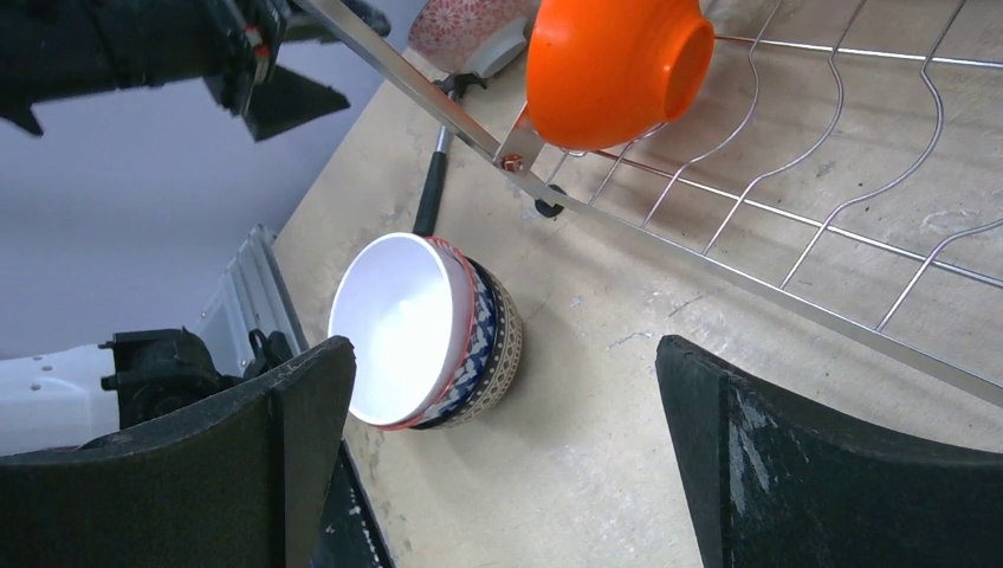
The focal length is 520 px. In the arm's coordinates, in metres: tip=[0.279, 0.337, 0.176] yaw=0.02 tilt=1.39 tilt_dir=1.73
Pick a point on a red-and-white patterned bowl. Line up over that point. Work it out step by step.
Red-and-white patterned bowl: pixel (468, 32)
Where the gripper would land: (699, 429)
Offset right in the image ≈ -0.102 m
Offset up in the image ≈ 0.300 m
Image right, in the arm's axes = (cos(yaw), sin(yaw)) = (cos(0.02), sin(0.02)) = (1.000, 0.020)
Image up, in the arm's axes = (-sin(yaw), cos(yaw)) = (-0.020, 1.000)
Move = offset right · image right + offset up · image up = -0.102 · (1.000, 0.020) + 0.300 · (-0.020, 1.000) = (-0.108, 0.298) m
Goal = tip + move = (0.279, 0.337) + (-0.108, 0.298) = (0.171, 0.635) m
Length of the move = √((-0.108)² + 0.298²) = 0.317 m
Lined up before moving (within 0.02 m)? 0.317 ≥ 0.02, so no
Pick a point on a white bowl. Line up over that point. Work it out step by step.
White bowl: pixel (402, 307)
Where the gripper would land: (699, 429)
Offset right in the image ≈ -0.158 m
Offset up in the image ≈ 0.087 m
Image right, in the arm's axes = (cos(yaw), sin(yaw)) = (cos(0.02), sin(0.02)) = (1.000, 0.020)
Image up, in the arm's axes = (-sin(yaw), cos(yaw)) = (-0.020, 1.000)
Move = offset right · image right + offset up · image up = -0.158 · (1.000, 0.020) + 0.087 · (-0.020, 1.000) = (-0.160, 0.084) m
Goal = tip + move = (0.279, 0.337) + (-0.160, 0.084) = (0.119, 0.421) m
Length of the move = √((-0.160)² + 0.084²) = 0.181 m
Lined up before moving (within 0.02 m)? 0.181 ≥ 0.02, so no
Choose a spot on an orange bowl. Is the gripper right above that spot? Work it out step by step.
Orange bowl: pixel (621, 52)
Where the gripper would land: (699, 429)
Offset right in the image ≈ 0.029 m (measured in the arm's xy plane; from this camera angle, the point appears left of the landing spot)
Offset up in the image ≈ 0.143 m
Image right, in the arm's axes = (cos(yaw), sin(yaw)) = (cos(0.02), sin(0.02)) = (1.000, 0.020)
Image up, in the arm's axes = (-sin(yaw), cos(yaw)) = (-0.020, 1.000)
Move = offset right · image right + offset up · image up = 0.029 · (1.000, 0.020) + 0.143 · (-0.020, 1.000) = (0.026, 0.144) m
Goal = tip + move = (0.279, 0.337) + (0.026, 0.144) = (0.305, 0.481) m
Length of the move = √(0.026² + 0.144²) = 0.146 m
Lined up (within 0.02 m)? 0.146 ≥ 0.02, so no
